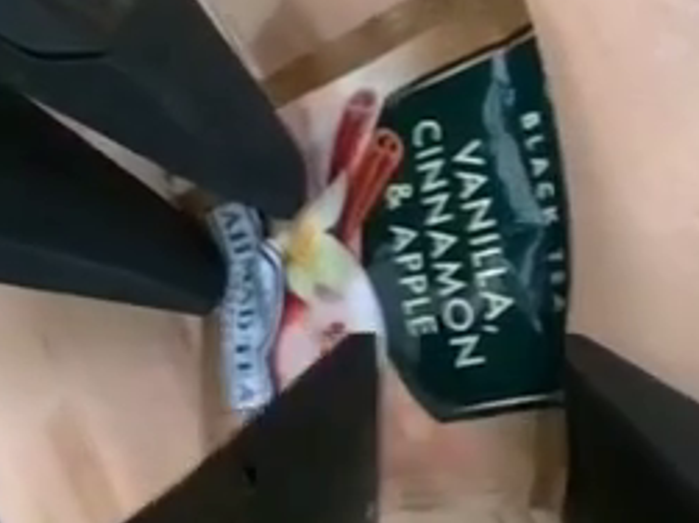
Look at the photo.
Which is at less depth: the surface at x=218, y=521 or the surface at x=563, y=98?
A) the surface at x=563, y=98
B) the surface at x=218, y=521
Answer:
B
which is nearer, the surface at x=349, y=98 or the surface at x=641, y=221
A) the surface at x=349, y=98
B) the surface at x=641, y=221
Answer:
B
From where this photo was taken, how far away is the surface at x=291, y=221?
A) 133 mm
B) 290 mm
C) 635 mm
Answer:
A
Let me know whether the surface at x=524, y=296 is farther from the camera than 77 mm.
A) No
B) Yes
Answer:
B
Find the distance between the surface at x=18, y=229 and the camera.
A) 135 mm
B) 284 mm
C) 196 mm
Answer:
A
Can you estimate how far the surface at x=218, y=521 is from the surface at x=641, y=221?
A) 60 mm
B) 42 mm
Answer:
A
